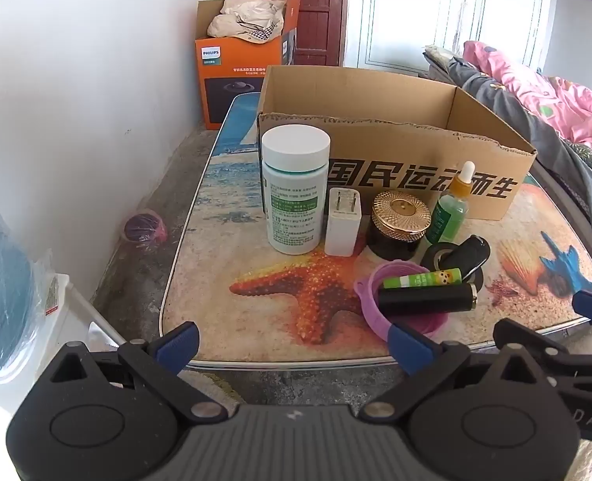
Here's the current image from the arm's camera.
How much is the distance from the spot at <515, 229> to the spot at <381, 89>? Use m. 0.289 m.
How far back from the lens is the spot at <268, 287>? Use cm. 25.1 cm.
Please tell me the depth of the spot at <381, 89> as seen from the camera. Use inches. 16.0 in.
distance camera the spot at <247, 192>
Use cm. 34.3 cm.
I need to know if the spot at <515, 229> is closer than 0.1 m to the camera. No.
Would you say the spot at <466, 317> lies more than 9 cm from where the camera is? Yes.
